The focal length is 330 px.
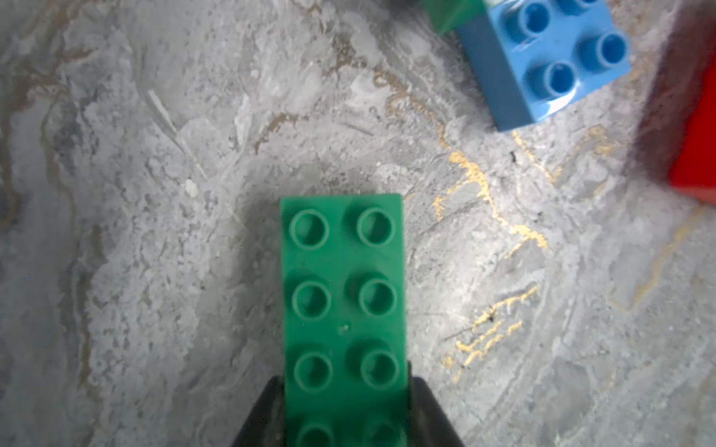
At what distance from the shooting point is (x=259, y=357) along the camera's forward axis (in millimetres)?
112

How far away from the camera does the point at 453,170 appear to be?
11.0cm

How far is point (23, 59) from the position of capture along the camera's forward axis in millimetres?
94

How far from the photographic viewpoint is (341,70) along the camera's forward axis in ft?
0.340

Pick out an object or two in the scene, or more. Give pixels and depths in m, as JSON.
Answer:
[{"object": "loose green brick", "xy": [343, 324], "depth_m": 0.082}]

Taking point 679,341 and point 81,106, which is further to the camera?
point 679,341

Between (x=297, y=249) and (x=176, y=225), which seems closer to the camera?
(x=297, y=249)

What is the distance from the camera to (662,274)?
0.402 ft

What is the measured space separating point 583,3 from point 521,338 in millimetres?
98

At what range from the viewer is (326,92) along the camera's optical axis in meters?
0.104

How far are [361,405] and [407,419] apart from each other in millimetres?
12

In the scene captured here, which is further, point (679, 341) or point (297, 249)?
point (679, 341)

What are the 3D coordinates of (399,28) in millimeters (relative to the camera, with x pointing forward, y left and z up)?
(104, -13, 59)

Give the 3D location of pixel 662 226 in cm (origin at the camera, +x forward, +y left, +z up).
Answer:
(12.0, -10.8, -0.1)

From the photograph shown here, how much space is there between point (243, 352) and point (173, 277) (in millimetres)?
32

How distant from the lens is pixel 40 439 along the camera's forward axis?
10.8cm

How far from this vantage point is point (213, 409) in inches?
4.43

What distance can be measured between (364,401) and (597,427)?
4.01 inches
